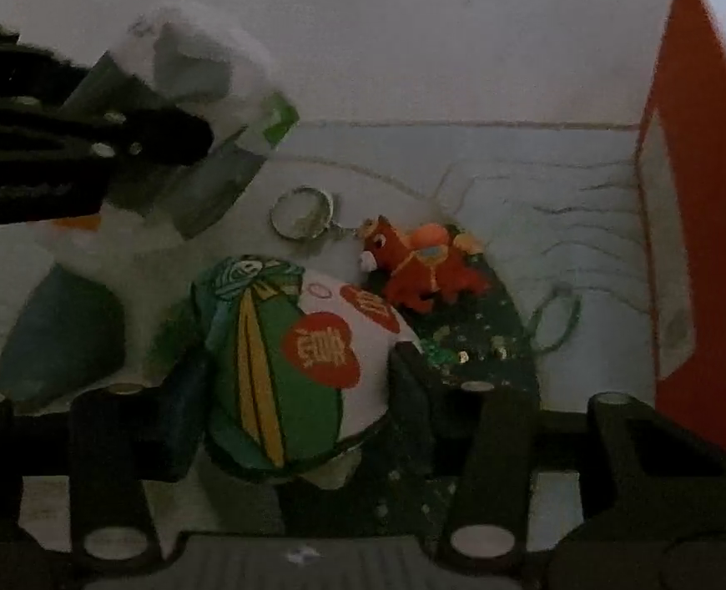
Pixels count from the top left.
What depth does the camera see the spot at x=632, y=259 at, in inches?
8.9 in.

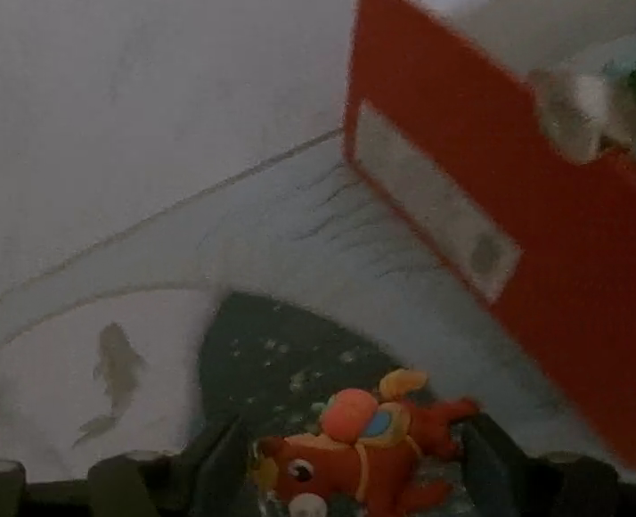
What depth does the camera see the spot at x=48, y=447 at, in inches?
9.0 in.

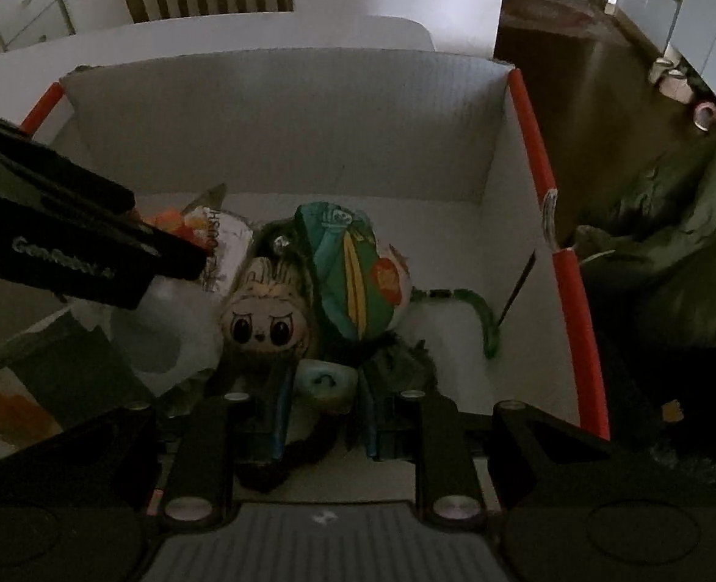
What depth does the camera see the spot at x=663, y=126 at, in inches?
61.5 in.

